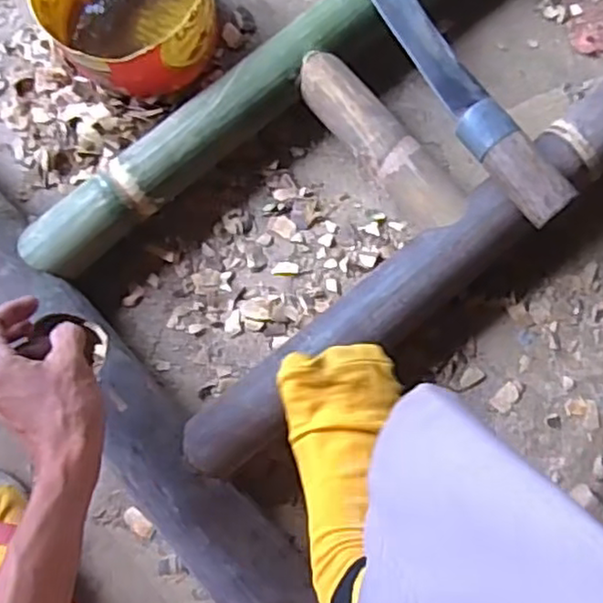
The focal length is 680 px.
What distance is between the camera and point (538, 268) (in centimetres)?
59.3

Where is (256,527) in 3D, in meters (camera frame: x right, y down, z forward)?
(-0.035, 0.174, 0.533)

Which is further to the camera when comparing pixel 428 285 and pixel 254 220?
pixel 254 220

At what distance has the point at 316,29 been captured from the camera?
563mm

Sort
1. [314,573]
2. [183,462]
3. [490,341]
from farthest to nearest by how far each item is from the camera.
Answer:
[490,341], [183,462], [314,573]

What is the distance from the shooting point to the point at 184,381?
60.0 centimetres

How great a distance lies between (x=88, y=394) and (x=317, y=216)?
0.877 ft

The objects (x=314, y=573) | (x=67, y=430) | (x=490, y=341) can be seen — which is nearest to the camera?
(x=67, y=430)

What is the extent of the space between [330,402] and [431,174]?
0.21m

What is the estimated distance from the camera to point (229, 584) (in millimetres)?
519

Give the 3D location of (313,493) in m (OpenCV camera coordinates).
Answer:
(0.008, 0.134, 0.481)

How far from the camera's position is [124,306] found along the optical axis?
1.987 feet

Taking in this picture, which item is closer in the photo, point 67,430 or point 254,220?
point 67,430

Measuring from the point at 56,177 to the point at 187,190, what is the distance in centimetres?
12.2

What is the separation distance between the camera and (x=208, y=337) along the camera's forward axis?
60.6 cm

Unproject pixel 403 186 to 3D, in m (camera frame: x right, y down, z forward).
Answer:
(0.085, -0.096, 0.558)

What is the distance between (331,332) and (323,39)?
25.0cm

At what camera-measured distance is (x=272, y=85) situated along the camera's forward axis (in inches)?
22.26

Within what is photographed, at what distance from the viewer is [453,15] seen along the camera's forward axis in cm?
62.0

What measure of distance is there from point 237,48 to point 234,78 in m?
0.08

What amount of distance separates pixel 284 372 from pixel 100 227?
20.0 cm

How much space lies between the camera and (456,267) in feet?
1.77

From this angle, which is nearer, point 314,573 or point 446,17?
point 314,573
